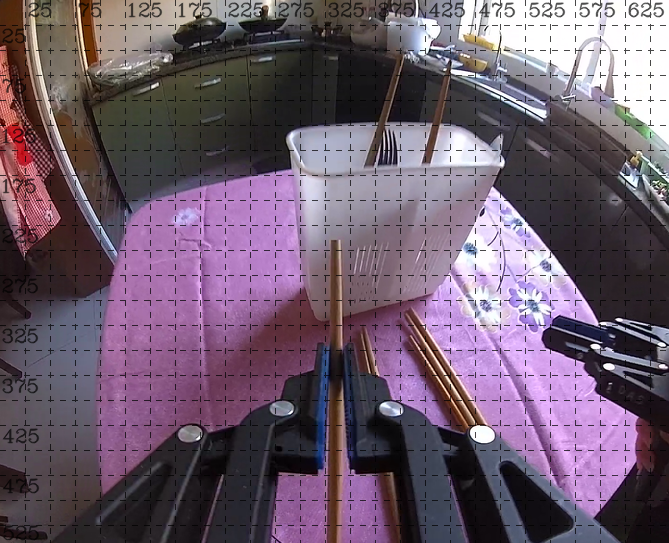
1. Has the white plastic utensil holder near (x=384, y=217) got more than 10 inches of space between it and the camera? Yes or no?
No
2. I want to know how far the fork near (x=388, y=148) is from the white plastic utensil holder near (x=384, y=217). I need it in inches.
2.2 inches
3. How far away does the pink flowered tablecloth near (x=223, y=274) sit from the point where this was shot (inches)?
11.7 inches
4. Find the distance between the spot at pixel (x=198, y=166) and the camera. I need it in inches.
61.0 inches
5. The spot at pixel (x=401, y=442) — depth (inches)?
2.6 inches
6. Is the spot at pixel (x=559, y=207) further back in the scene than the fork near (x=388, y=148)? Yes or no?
Yes
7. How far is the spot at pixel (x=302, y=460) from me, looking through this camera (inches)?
2.5 inches
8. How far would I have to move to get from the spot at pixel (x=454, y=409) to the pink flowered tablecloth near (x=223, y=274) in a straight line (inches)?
10.3 inches
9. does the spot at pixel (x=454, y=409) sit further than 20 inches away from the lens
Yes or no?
No
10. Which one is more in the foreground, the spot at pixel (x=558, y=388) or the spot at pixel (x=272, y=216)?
The spot at pixel (x=558, y=388)
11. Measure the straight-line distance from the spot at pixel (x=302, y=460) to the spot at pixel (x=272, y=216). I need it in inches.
12.9 inches
